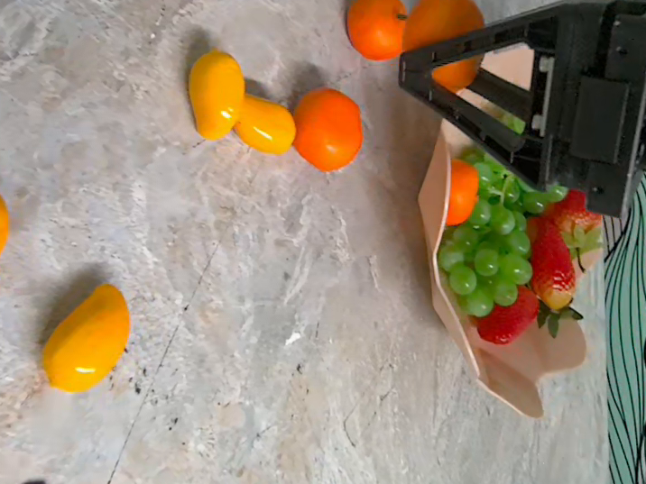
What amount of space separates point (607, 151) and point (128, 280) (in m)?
0.199

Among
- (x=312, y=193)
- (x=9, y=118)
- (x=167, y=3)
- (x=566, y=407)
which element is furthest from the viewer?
(x=566, y=407)

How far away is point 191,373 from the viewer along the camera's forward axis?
0.299m

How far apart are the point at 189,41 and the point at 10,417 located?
0.167 metres

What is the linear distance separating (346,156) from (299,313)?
86 millimetres

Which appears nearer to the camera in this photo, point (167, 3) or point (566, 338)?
point (167, 3)

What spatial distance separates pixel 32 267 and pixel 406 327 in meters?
0.254

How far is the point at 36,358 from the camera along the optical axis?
24.6 centimetres

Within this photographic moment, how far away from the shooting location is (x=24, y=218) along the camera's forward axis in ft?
0.785

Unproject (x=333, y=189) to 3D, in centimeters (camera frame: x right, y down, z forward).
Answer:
(0.7, -3.1, 37.0)

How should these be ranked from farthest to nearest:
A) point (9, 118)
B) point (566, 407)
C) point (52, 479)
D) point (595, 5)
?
1. point (566, 407)
2. point (52, 479)
3. point (9, 118)
4. point (595, 5)

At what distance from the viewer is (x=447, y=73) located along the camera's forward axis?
0.259 m

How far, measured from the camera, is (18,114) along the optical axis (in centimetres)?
23.5

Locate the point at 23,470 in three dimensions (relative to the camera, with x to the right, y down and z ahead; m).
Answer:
(-0.111, 0.077, 0.245)

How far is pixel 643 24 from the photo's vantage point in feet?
0.584

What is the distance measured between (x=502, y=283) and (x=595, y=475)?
0.374 metres

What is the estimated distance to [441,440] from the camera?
46.0cm

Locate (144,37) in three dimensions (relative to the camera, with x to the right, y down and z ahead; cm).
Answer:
(-8.1, -8.9, 27.2)

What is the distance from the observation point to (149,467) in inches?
11.18

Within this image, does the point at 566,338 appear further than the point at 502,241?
Yes

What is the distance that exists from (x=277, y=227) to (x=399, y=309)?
12.4 cm

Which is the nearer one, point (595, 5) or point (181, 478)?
point (595, 5)

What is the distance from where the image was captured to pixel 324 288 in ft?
1.196
